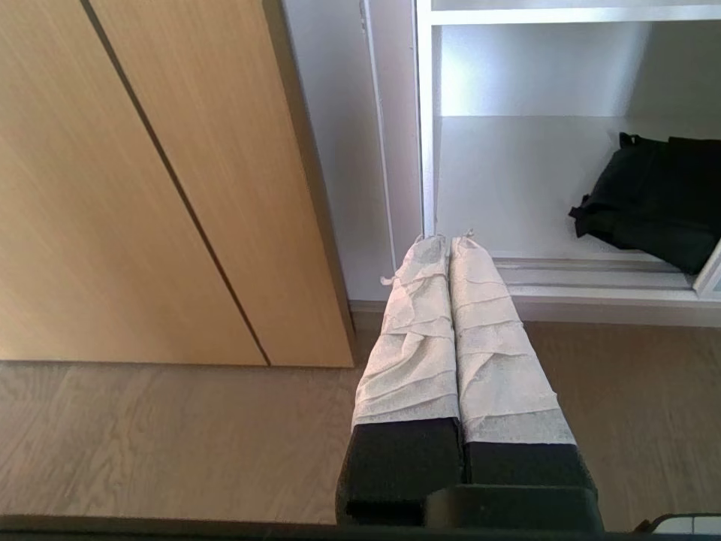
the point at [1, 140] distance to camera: 22 inches
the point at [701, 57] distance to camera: 41 inches
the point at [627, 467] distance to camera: 28 inches
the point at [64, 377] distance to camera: 38 inches
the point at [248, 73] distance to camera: 18 inches
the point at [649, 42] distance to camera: 41 inches
